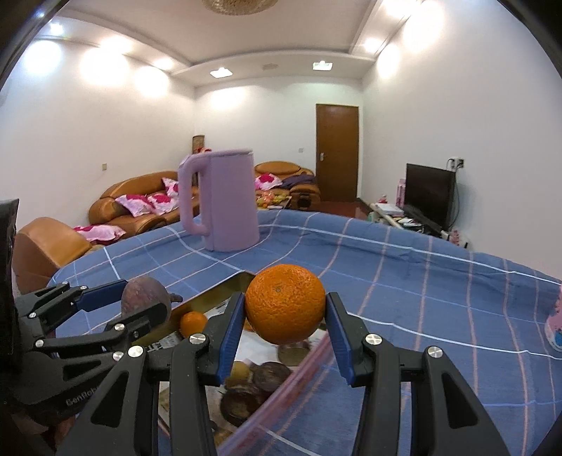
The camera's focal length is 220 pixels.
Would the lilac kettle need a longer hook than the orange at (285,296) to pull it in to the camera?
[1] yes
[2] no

1

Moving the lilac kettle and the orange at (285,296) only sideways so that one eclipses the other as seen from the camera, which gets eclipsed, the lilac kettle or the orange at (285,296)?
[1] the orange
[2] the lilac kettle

2

